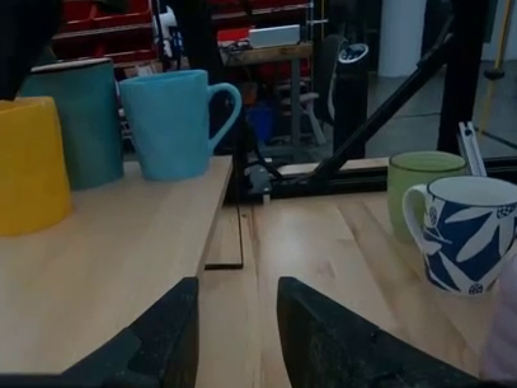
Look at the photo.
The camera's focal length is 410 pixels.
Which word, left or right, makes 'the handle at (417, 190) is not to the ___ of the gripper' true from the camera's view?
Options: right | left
left
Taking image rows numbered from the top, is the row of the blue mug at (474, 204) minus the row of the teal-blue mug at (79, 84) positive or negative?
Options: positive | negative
positive
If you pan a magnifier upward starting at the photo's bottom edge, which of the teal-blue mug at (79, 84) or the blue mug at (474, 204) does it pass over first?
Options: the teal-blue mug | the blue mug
the blue mug
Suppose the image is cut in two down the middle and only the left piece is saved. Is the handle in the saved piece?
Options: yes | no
no
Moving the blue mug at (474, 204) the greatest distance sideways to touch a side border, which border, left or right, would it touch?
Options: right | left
left
